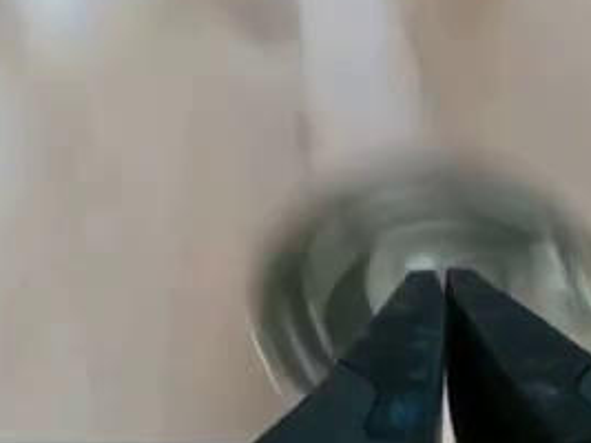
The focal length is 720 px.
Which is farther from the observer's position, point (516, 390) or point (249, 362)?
point (249, 362)

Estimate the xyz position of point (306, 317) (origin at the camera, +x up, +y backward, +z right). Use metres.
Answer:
(-0.028, -0.216, 0.004)

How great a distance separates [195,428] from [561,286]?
112mm

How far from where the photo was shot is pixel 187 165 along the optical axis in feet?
0.910

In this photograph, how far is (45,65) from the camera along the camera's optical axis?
1.115 feet

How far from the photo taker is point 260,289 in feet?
0.756

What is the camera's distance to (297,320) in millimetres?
216

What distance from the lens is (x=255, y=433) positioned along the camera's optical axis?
19.8 centimetres

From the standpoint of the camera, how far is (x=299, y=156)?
0.271 m

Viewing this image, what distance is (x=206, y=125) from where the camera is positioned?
0.961 ft

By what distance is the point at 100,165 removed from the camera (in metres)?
0.285

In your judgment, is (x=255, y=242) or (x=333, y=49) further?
(x=333, y=49)

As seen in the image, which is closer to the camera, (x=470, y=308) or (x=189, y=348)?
(x=470, y=308)

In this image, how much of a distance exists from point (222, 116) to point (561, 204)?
0.138 metres

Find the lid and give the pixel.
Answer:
[421,260]

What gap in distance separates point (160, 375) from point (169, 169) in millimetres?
89

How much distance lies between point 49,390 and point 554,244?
0.521 ft

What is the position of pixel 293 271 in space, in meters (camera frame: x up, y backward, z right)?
(-0.015, -0.229, 0.000)
